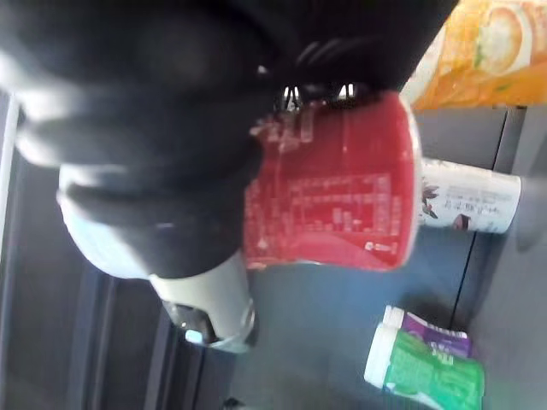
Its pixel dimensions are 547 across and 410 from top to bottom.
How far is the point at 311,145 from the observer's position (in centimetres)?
8.1

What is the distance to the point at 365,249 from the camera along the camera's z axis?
82 mm

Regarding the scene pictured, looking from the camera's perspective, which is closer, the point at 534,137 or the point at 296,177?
the point at 296,177

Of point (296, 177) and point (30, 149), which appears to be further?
point (296, 177)

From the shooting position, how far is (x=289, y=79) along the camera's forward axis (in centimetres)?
7.0

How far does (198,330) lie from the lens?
8.3 centimetres

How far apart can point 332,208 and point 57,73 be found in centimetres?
7.1

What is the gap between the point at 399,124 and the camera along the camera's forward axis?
0.071m

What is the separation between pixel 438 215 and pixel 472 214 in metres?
0.031

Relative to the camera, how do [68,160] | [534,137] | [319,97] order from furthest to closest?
1. [534,137]
2. [319,97]
3. [68,160]

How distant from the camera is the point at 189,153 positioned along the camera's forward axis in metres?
0.052

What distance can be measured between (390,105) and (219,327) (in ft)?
0.282

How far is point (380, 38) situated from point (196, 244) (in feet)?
0.224

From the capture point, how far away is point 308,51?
0.065 meters

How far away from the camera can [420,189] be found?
7.3 centimetres

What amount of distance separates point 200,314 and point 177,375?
47.4 centimetres

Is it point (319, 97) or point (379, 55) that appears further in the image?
point (319, 97)

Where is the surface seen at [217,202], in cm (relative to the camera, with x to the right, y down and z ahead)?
(-1.2, -0.3, 6.2)

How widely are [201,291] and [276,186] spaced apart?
1.58 inches

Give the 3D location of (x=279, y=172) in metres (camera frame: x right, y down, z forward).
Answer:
(0.004, -0.014, 0.084)

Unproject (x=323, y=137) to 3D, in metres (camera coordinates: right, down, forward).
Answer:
(0.018, -0.024, 0.081)

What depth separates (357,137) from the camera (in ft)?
0.253

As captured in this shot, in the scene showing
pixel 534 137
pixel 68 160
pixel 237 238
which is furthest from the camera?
pixel 534 137
